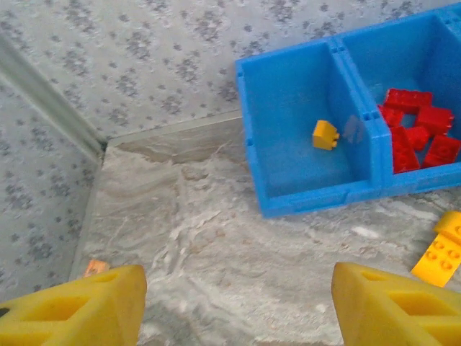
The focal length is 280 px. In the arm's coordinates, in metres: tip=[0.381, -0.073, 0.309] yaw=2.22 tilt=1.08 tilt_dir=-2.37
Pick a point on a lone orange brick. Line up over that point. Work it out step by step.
Lone orange brick: pixel (325, 135)
Where the gripper would land: below the picture
Gap right in the picture ≈ 0.082 m
Gap up in the picture ≈ 0.275 m
Picture right, in the arm's axes = (cos(yaw), sin(yaw)) = (cos(2.22), sin(2.22)) = (-0.605, 0.797)
Picture up, in the arm's axes = (-sin(yaw), cos(yaw)) = (-0.797, -0.605)
Move = gap right * picture right + gap up * picture up = 0.082 * (-0.605, 0.797) + 0.275 * (-0.797, -0.605) = (-0.269, -0.101) m
Goal = tip + move = (0.381, -0.073) + (-0.269, -0.101) = (0.112, -0.174) m
Distance to move = sqrt((-0.269)^2 + (-0.101)^2) = 0.287 m
Lined up already (within 0.02 m)? 0.287 >= 0.02, so no
